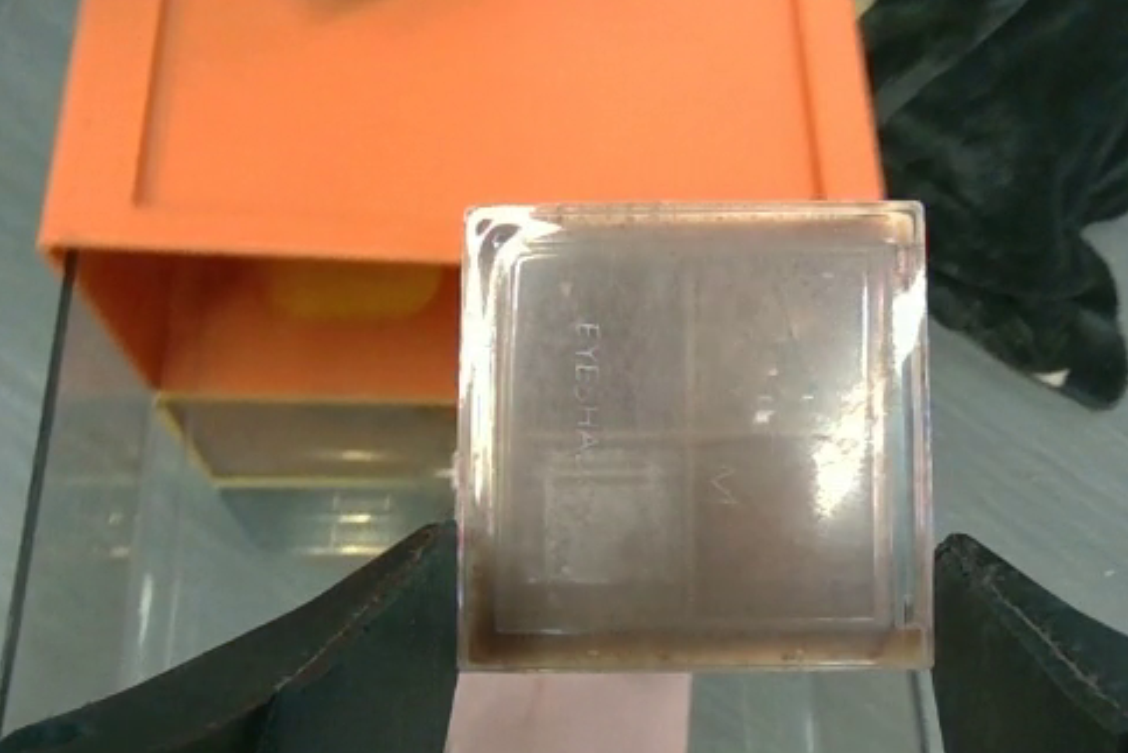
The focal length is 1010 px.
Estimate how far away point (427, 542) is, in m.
0.134
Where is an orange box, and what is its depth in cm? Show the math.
Pixel: (583, 43)
Endpoints: (59, 131), (872, 131)
Size in the image = 872 − 59 = 813 px
Actual size ≈ 16.1 cm
Distance from the camera = focal length × actual size / size in the image = 1010 × 16.1 / 813 = 20.0 cm
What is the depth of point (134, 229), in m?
0.178
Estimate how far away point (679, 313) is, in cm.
14.6
